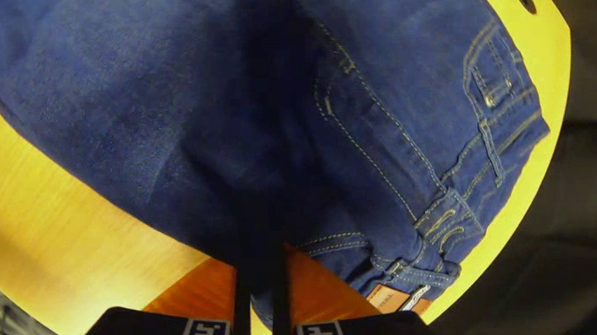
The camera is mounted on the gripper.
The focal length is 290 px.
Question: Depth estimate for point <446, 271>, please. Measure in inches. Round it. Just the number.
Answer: 6

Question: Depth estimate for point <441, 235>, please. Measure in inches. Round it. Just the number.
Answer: 6

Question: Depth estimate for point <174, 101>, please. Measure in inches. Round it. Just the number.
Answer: 4

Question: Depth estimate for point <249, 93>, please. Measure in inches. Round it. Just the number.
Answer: 5

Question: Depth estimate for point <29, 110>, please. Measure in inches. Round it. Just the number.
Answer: 3

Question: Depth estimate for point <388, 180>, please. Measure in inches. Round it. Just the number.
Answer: 6

